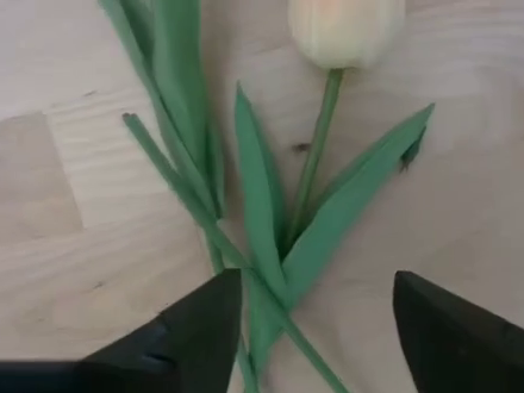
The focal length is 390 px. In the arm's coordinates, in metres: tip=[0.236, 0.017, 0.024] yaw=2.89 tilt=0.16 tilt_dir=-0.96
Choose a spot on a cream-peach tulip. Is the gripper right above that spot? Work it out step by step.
Cream-peach tulip: at (345, 29)
Spot straight below the gripper: (323, 249)
Error right in the image ≈ 0.004 m
Error up in the image ≈ 0.068 m
Image right, in the arm's axes = (cos(yaw), sin(yaw)) = (cos(2.89), sin(2.89)) = (-0.969, 0.249)
Image up, in the arm's axes = (-sin(yaw), cos(yaw)) = (-0.249, -0.969)
Move = error right × image right + error up × image up = 0.004 × (-0.969, 0.249) + 0.068 × (-0.249, -0.969) = (-0.021, -0.065) m
New position = tip + move = (0.236, 0.017) + (-0.021, -0.065) = (0.215, -0.048) m
Distance to move = √((-0.021)² + (-0.065)²) = 0.068 m
Lined up (within 0.02 m)? 0.068 ≥ 0.02, so no
